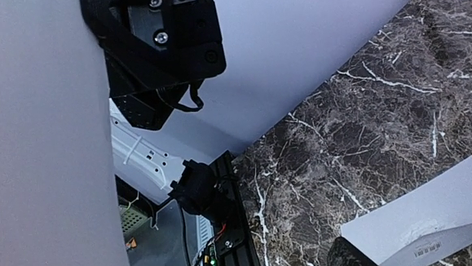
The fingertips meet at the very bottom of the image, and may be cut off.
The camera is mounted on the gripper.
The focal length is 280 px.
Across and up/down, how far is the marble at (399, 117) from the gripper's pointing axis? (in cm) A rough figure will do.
right by 31 cm / down by 10 cm
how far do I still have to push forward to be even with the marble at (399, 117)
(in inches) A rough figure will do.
~12 in
